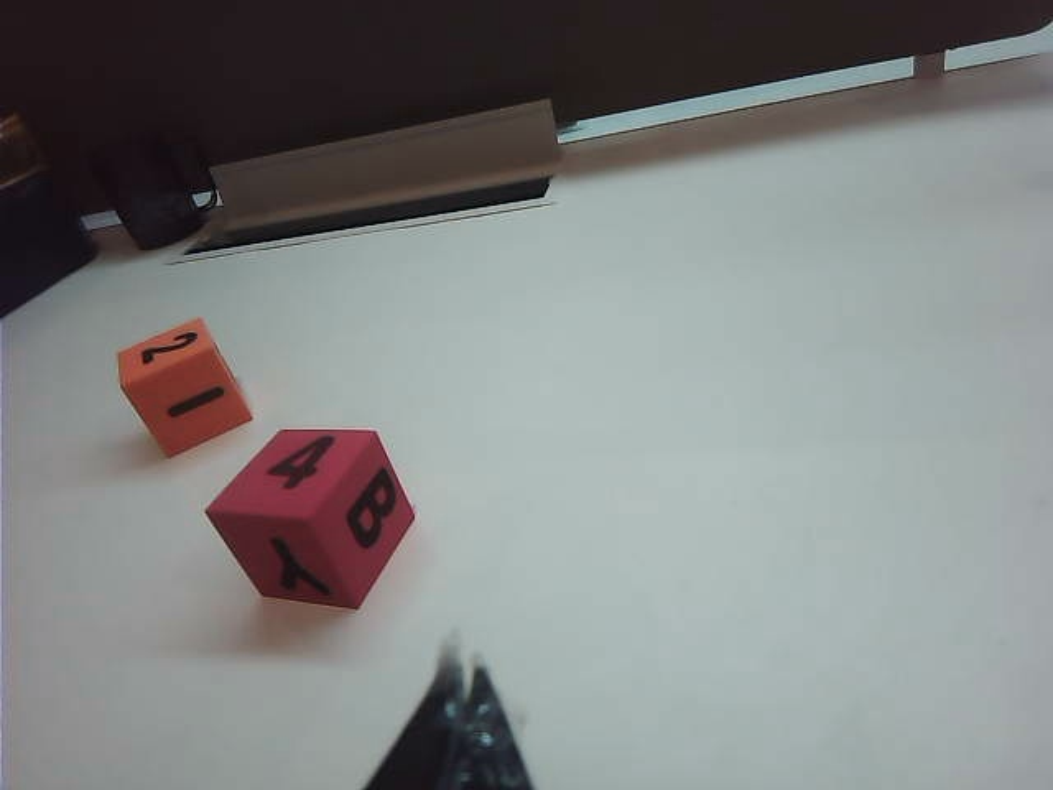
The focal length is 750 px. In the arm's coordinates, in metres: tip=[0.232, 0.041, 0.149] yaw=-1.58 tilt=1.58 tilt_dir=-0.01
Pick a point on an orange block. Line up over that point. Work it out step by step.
Orange block: at (176, 379)
Where the gripper would land: below the picture
Error right in the picture ≈ -0.217 m
Error up in the picture ≈ 0.290 m
Picture right, in the arm's axes = (cos(yaw), sin(yaw)) = (cos(-1.58), sin(-1.58)) = (-0.009, -1.000)
Picture up, in the arm's axes = (-sin(yaw), cos(yaw)) = (1.000, -0.009)
Move = error right × picture right + error up × picture up = -0.217 × (-0.009, -1.000) + 0.290 × (1.000, -0.009) = (0.292, 0.214) m
Goal = tip + move = (0.232, 0.041) + (0.292, 0.214) = (0.524, 0.255) m
Length of the move = √(0.292² + 0.214²) = 0.362 m
Already lined up (within 0.02 m)? 0.362 ≥ 0.02, so no
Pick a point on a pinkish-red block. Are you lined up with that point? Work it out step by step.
Pinkish-red block: at (316, 514)
Where the gripper would land: below the picture
Error right in the picture ≈ -0.095 m
Error up in the picture ≈ 0.148 m
Picture right, in the arm's axes = (cos(yaw), sin(yaw)) = (cos(-1.58), sin(-1.58)) = (-0.009, -1.000)
Picture up, in the arm's axes = (-sin(yaw), cos(yaw)) = (1.000, -0.009)
Move = error right × picture right + error up × picture up = -0.095 × (-0.009, -1.000) + 0.148 × (1.000, -0.009) = (0.149, 0.094) m
Goal = tip + move = (0.232, 0.041) + (0.149, 0.094) = (0.381, 0.135) m
Length of the move = √(0.149² + 0.094²) = 0.176 m
Lined up (within 0.02 m)? 0.176 ≥ 0.02, so no
